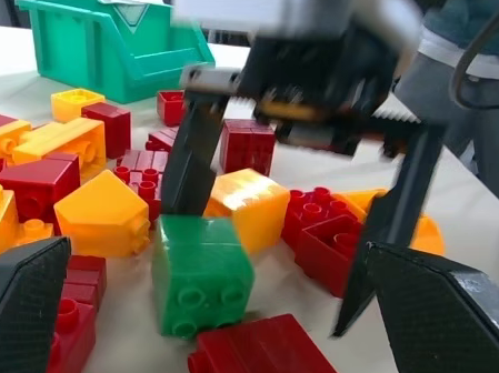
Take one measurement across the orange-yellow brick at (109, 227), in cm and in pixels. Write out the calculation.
Actual size ~ 3.8 cm
Endpoints: (82, 187), (127, 254)
Size in the image = sqrt((127 - 82)**2 + (254 - 187)**2) = 81 px
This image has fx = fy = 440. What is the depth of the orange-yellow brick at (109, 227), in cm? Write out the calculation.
Depth = focal length * actual size / size in the image = 440 * 3.8 / 81 = 20.6 cm
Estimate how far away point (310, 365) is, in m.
0.14
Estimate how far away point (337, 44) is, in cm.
12.2
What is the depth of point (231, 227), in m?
0.18
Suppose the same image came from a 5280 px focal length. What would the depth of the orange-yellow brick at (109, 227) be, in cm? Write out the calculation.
Depth = focal length * actual size / size in the image = 5280 * 3.8 / 81 = 247.7 cm
